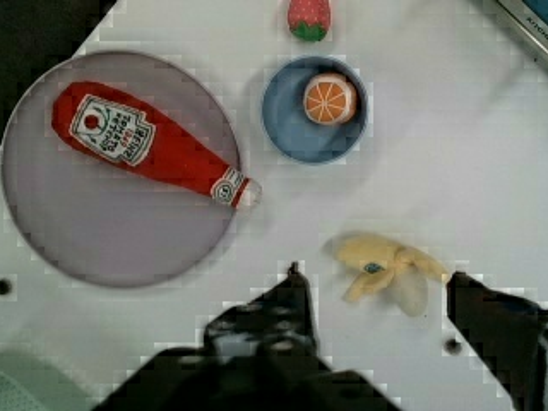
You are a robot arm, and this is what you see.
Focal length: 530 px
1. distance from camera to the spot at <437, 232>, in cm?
57.4 centimeters
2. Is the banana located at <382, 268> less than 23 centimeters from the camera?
no
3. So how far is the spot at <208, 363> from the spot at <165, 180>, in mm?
459 millimeters
